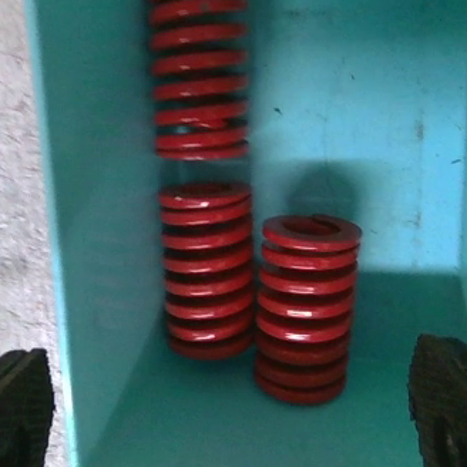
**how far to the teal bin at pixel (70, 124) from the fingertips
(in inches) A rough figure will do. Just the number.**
3

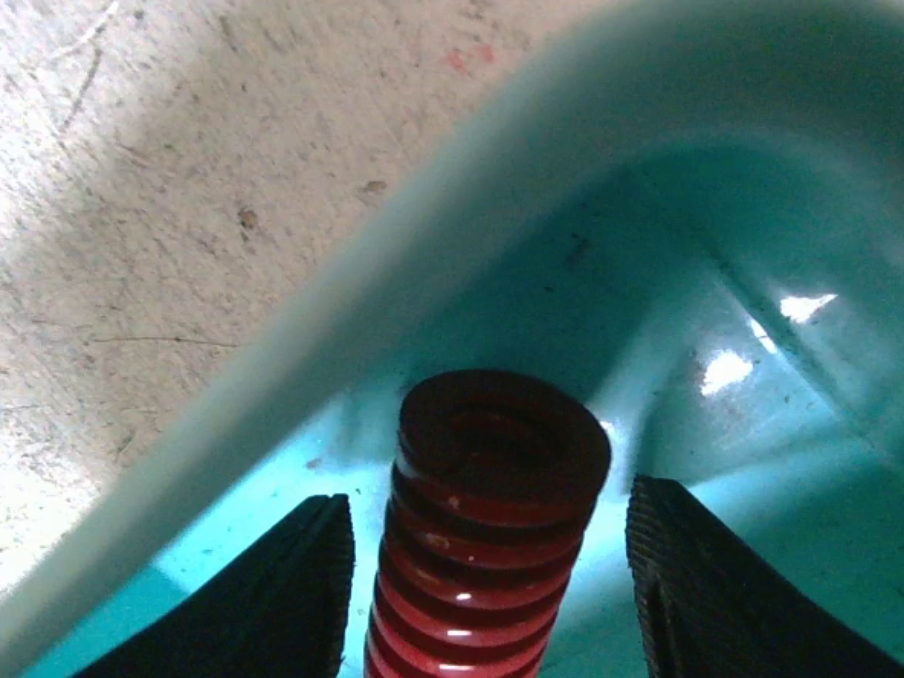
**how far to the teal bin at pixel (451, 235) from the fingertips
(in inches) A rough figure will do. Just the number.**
2

